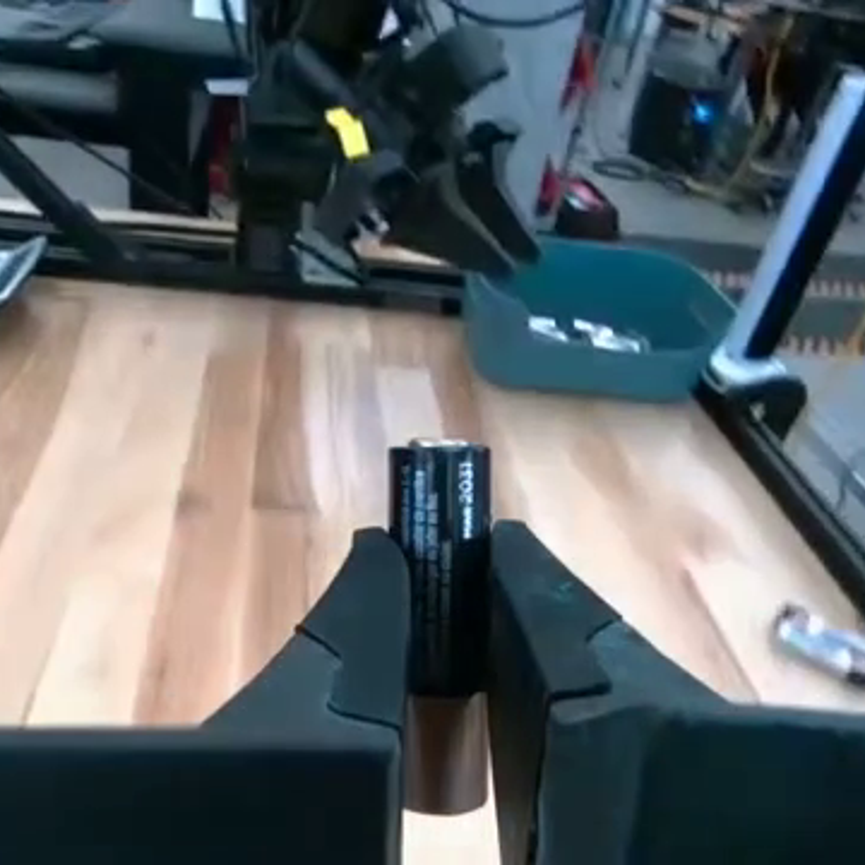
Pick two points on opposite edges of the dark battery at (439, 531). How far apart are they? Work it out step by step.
Physical size ≈ 3.2 cm
Opposite edges: (439, 440), (439, 695)
Apparent size = 695 − 440 = 255 px
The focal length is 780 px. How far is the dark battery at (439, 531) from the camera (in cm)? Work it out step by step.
Distance = focal length × physical size ÷ apparent size = 780 × 3.2 ÷ 255 = 9.8 cm
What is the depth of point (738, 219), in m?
4.101
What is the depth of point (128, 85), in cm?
93.9
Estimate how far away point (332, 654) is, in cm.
6.9
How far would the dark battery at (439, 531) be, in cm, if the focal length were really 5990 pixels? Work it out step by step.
Distance = focal length × physical size ÷ apparent size = 5990 × 3.2 ÷ 255 = 75.2 cm
